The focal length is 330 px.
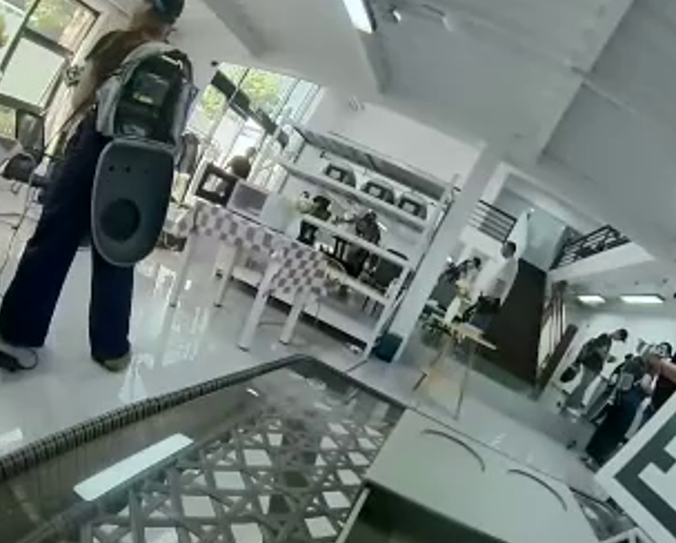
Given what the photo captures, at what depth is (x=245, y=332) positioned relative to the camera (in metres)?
2.299

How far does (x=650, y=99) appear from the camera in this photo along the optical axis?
1745 millimetres

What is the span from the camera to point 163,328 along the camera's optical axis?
7.132 feet

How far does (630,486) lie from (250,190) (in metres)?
2.797

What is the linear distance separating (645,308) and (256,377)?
5.431 metres

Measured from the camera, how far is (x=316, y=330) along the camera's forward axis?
137.66 inches

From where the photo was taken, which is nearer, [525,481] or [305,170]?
[525,481]

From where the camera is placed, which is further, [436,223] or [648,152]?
[436,223]

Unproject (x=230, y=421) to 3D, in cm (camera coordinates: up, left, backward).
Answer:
(-14.1, 11.5, -32.6)

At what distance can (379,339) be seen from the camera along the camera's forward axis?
3527 mm

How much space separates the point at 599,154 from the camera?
2674mm

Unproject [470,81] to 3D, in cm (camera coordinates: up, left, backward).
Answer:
(190.2, -110.8, -309.1)

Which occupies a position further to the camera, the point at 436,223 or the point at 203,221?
the point at 436,223

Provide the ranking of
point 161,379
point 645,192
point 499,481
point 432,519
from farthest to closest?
1. point 645,192
2. point 161,379
3. point 499,481
4. point 432,519

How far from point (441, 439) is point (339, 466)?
0.116 meters

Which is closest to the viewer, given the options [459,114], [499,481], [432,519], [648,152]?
[432,519]

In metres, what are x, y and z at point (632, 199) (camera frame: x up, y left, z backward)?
(1.036, -2.979, -2.811)

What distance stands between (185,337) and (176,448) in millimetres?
2098

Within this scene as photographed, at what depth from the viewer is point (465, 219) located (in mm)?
3578

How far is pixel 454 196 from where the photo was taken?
3633 mm

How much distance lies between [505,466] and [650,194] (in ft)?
12.354

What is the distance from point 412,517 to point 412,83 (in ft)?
13.921

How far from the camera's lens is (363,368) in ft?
9.559
